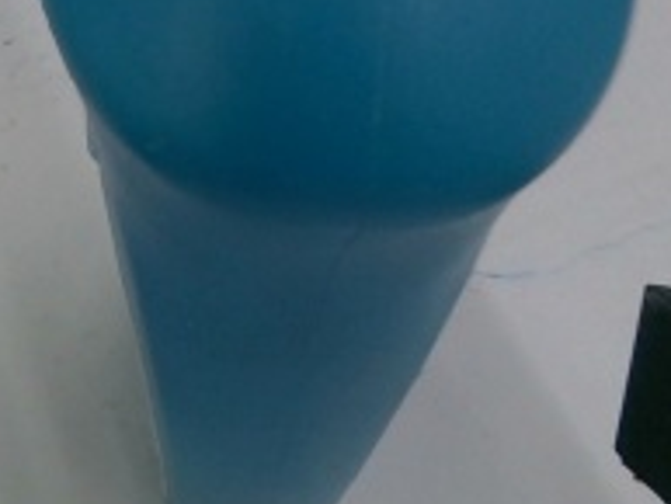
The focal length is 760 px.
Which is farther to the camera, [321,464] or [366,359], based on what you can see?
[321,464]

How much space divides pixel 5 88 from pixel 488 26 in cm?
23.1

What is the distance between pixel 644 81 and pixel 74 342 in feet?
0.706

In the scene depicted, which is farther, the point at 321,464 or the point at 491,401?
the point at 491,401

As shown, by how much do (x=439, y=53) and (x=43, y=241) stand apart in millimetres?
192

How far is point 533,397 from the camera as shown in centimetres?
22.0

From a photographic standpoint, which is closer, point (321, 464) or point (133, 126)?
point (133, 126)

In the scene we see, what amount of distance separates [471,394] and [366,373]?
0.132 metres

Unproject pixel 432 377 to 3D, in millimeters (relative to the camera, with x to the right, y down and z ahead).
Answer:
(26, 35, 218)

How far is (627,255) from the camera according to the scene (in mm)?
249

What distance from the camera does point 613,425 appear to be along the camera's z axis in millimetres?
219

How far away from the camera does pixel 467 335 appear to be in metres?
0.226

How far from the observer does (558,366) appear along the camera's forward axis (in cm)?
22.6

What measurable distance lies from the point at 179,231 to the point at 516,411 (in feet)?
0.562

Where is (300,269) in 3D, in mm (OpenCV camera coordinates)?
(-3, 1, 65)

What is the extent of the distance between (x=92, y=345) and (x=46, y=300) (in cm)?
2.0

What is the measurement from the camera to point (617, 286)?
0.795 feet

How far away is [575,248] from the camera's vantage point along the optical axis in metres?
0.247

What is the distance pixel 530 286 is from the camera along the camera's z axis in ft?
0.779

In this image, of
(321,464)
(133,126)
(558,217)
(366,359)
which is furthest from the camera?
(558,217)

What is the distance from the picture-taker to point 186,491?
0.481ft

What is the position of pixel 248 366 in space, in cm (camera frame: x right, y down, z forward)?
(-1.0, 1.3, 8.4)

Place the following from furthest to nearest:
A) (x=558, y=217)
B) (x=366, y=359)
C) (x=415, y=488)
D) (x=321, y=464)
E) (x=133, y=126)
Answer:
(x=558, y=217) > (x=415, y=488) > (x=321, y=464) > (x=366, y=359) > (x=133, y=126)
